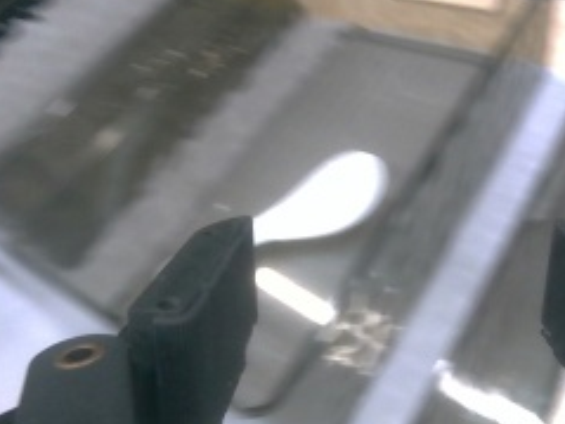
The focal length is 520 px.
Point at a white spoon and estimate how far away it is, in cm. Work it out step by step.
Position in the image: (334, 197)
Edge pixels: (277, 240), (382, 161)
Size in the image = √((382 − 277)² + (240 − 161)²) = 131 px
True size ≈ 6.8 cm
Distance = focal length × true size ÷ size in the image = 520 × 6.8 ÷ 131 = 27.0 cm
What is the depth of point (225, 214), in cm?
30.2
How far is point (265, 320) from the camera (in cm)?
25.8
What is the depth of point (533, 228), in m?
0.26
